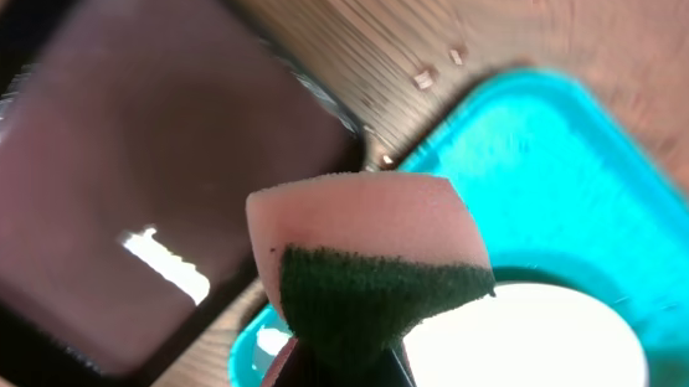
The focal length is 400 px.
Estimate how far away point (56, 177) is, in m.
0.253
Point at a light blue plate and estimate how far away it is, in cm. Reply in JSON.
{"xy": [591, 228], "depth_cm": 26.7}
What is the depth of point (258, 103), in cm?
24.1
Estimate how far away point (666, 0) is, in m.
0.230
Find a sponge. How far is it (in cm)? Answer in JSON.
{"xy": [356, 297], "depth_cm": 7.7}
